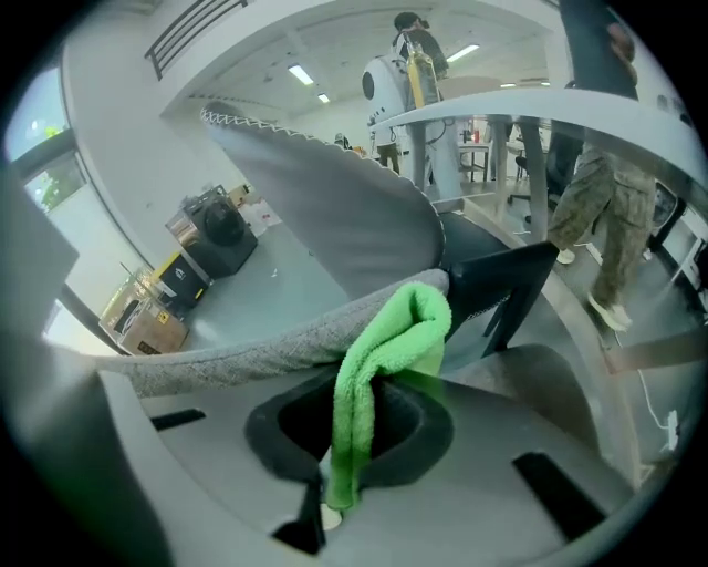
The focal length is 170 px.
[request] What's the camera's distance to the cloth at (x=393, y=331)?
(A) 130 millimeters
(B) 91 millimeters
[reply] (B)
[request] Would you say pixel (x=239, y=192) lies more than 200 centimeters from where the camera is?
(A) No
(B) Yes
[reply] (B)
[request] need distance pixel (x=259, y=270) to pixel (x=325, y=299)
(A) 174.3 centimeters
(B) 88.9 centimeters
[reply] (B)
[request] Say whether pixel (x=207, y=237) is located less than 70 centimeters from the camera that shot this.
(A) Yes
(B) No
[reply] (B)
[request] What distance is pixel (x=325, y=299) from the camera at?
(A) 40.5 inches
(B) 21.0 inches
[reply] (A)
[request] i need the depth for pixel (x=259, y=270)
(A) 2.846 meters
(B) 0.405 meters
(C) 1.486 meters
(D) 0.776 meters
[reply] (C)
